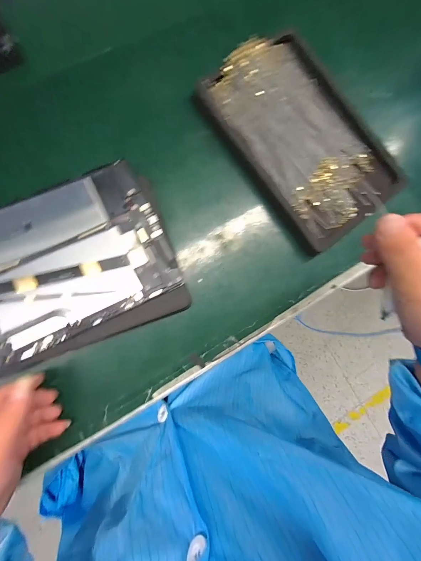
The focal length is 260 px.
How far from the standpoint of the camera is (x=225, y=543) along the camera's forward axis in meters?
0.173

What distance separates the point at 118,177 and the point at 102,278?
0.355ft

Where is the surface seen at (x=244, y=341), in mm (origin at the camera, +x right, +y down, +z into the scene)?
(40, 72, 303)

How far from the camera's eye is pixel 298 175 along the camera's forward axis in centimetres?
30.3

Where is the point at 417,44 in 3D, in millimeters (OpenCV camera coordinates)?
(299, -341, 369)

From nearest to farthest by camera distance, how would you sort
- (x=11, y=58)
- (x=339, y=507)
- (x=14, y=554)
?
1. (x=339, y=507)
2. (x=14, y=554)
3. (x=11, y=58)

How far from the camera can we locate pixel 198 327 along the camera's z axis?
300mm

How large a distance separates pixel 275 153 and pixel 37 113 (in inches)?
11.11

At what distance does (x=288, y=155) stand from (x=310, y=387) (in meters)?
1.053

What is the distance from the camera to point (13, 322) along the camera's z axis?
252mm

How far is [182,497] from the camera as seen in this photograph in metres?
0.215

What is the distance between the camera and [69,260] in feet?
0.864

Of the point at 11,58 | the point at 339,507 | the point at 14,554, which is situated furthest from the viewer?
the point at 11,58

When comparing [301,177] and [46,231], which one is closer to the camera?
[46,231]

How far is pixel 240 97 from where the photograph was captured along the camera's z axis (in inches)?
11.90

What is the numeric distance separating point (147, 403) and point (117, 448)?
4.14 inches

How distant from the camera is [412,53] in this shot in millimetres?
373

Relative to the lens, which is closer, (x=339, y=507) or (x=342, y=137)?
(x=339, y=507)

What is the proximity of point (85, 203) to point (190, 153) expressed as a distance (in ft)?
0.446

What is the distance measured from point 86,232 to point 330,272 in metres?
0.289

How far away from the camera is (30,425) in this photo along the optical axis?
0.256 metres

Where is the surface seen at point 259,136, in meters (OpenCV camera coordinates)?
(0.058, -0.171, 0.303)
